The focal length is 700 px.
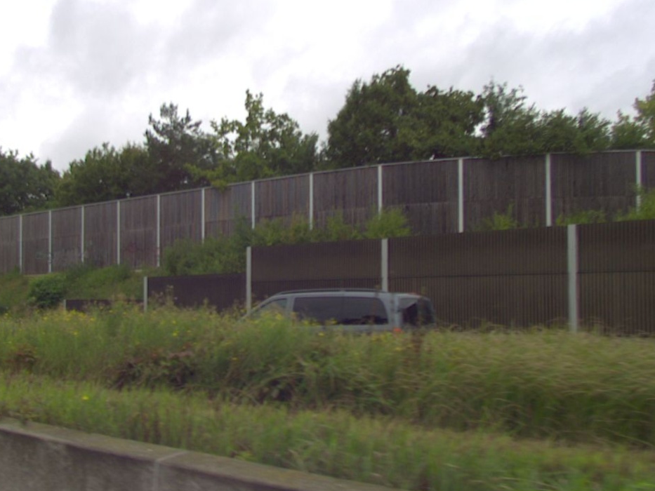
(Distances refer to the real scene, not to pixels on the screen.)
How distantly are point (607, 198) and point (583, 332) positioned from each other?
111 feet

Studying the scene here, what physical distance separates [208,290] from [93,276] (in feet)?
67.6

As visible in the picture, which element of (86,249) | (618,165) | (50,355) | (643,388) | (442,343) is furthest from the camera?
(86,249)

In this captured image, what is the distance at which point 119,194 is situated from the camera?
49.5 m

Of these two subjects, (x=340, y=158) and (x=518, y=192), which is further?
(x=340, y=158)

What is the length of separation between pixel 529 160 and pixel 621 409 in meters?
34.8

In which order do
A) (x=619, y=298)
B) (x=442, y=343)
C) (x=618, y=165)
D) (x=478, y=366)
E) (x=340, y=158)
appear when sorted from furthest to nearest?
(x=340, y=158)
(x=618, y=165)
(x=619, y=298)
(x=442, y=343)
(x=478, y=366)

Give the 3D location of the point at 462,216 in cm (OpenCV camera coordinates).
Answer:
(659, -137, 3692)

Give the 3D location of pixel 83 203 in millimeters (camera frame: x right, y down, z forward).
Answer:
(-18231, -3186, 50447)

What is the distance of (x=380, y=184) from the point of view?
38.1 m

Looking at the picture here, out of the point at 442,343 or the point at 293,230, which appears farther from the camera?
the point at 293,230

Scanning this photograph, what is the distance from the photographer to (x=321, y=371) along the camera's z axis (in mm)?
4222

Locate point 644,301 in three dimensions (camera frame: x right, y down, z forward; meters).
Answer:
(8.52, 1.54, 21.00)

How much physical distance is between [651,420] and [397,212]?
31842 millimetres

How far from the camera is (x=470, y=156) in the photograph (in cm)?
3786

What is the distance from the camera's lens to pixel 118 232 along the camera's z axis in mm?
47848

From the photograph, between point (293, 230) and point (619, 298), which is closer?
point (619, 298)

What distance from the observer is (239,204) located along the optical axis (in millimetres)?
42123

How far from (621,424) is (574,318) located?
156 centimetres

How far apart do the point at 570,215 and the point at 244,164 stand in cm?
2084

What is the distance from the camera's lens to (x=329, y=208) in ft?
129

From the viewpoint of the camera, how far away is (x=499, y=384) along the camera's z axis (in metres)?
3.60

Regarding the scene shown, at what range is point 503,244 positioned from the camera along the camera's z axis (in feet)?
75.7
